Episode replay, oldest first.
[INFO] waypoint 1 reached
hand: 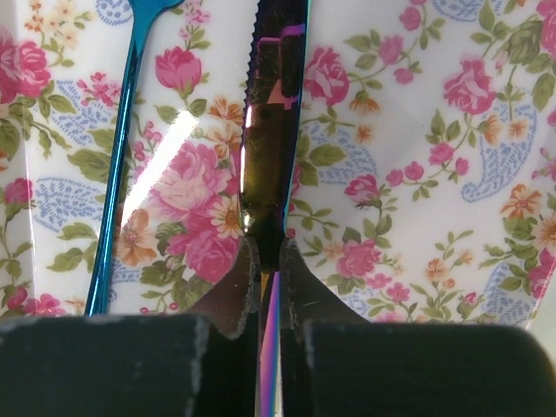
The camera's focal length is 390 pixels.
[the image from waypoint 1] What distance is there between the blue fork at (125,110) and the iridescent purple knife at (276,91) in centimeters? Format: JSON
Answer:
{"estimate_cm": 5.2}
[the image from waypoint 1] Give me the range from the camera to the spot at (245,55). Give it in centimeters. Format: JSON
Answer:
{"estimate_cm": 13.0}
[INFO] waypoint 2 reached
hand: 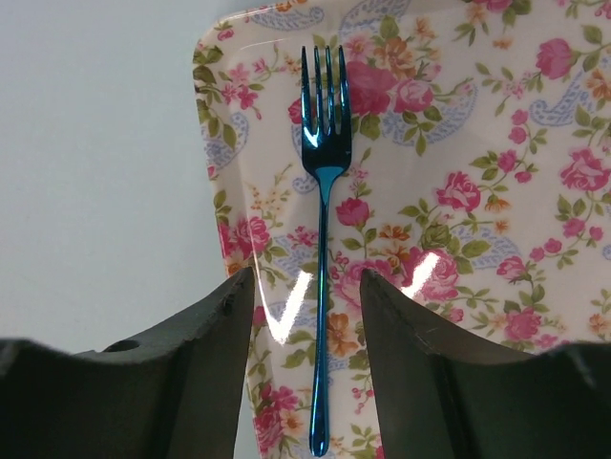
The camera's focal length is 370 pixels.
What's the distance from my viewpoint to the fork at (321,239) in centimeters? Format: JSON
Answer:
{"estimate_cm": 18.7}
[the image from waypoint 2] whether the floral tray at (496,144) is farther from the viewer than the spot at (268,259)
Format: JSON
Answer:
{"estimate": false}
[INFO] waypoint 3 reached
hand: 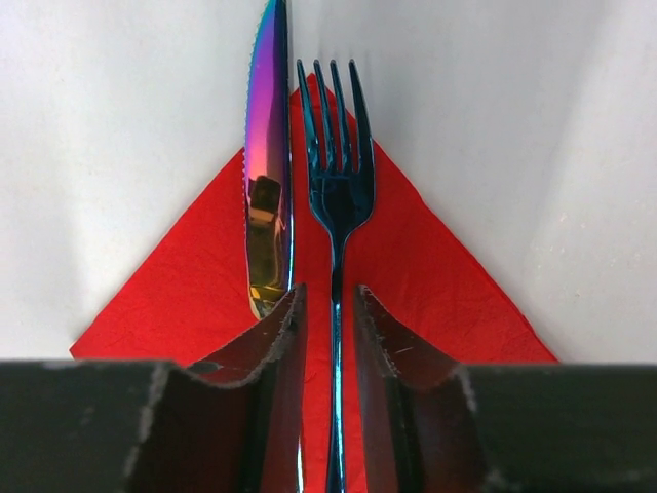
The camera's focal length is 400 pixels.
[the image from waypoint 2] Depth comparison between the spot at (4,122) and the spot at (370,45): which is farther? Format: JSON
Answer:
{"estimate": "spot at (4,122)"}
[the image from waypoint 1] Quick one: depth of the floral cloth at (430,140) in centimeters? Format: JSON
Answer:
{"estimate_cm": 14.3}
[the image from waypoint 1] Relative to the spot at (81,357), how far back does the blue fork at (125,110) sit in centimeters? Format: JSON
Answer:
{"estimate_cm": 9.9}
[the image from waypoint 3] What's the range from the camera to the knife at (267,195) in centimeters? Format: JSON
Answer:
{"estimate_cm": 14.4}
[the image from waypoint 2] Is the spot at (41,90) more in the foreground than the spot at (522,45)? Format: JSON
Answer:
{"estimate": false}
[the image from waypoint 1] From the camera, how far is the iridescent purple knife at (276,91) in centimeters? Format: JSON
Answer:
{"estimate_cm": 12.5}
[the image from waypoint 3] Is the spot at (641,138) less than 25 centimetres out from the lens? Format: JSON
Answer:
{"estimate": true}
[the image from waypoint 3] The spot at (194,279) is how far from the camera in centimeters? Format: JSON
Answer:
{"estimate_cm": 17.4}
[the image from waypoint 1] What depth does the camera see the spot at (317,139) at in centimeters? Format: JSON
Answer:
{"estimate_cm": 14.1}
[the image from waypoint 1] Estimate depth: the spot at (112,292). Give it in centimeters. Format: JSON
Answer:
{"estimate_cm": 15.9}
